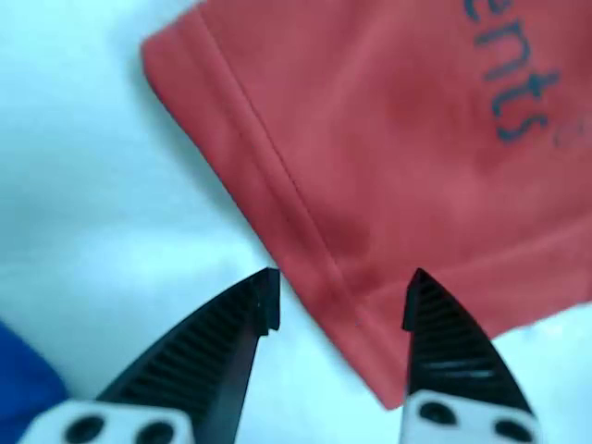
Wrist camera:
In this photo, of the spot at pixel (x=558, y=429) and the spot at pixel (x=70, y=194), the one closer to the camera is the spot at pixel (x=70, y=194).
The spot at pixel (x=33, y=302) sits 14.8 cm from the camera.
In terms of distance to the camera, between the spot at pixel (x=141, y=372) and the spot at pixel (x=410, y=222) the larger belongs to the spot at pixel (x=410, y=222).
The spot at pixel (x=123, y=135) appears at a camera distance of 12.0 cm.
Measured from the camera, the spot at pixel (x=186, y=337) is 9.9 cm away.
